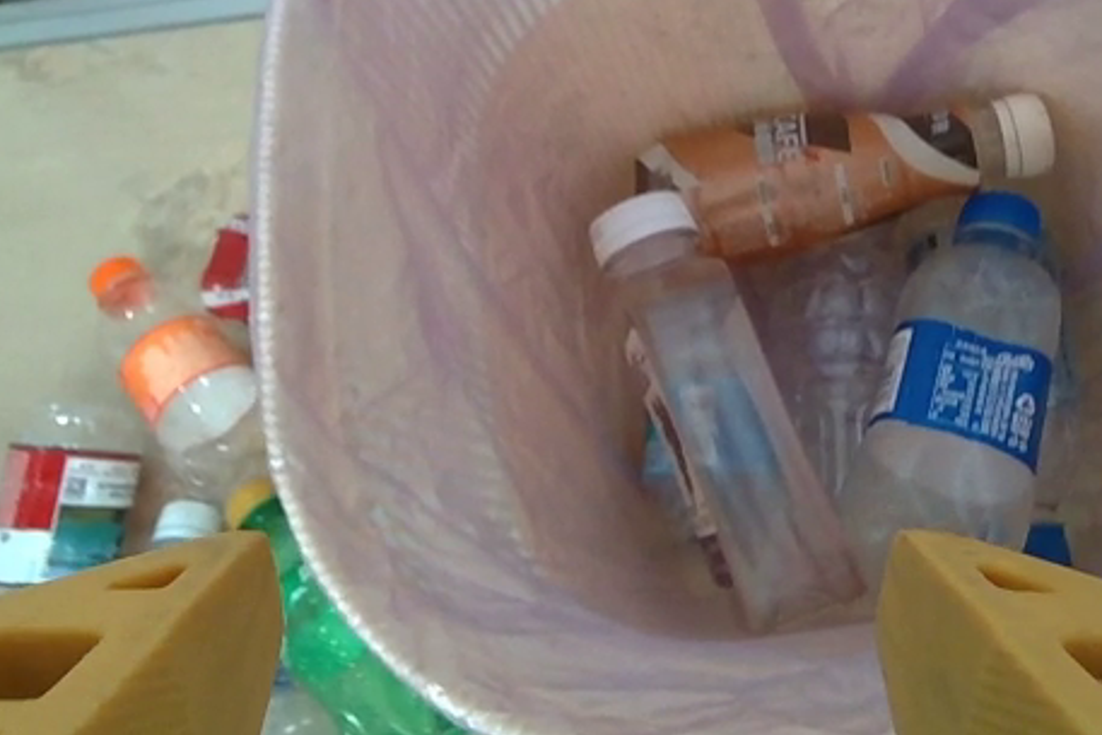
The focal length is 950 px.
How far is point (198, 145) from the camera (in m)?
0.609
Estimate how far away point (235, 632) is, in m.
0.084
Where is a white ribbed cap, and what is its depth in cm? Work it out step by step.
Pixel: (657, 213)
Edge pixels: (592, 240), (685, 207)
Span in the image = sqrt((685 - 592)**2 + (240 - 207)**2) = 99 px
Actual span ~ 3.7 cm
Distance from the camera = focal length * actual span / span in the image = 950 * 3.7 / 99 = 35.5 cm
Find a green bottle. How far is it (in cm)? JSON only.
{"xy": [394, 731], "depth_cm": 38.5}
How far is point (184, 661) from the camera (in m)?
0.075
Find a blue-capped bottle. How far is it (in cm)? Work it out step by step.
Pixel: (956, 430)
Edge pixels: (884, 380), (1048, 405)
Span in the image = sqrt((1048 - 884)**2 + (405 - 380)**2) = 166 px
Actual span ~ 5.8 cm
Distance from the camera = focal length * actual span / span in the image = 950 * 5.8 / 166 = 33.2 cm
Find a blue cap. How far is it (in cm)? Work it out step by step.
Pixel: (994, 208)
Edge pixels: (959, 212), (1041, 219)
Span in the image = sqrt((1041 - 959)**2 + (219 - 212)**2) = 82 px
Actual span ~ 3.1 cm
Distance from the camera = focal length * actual span / span in the image = 950 * 3.1 / 82 = 35.9 cm
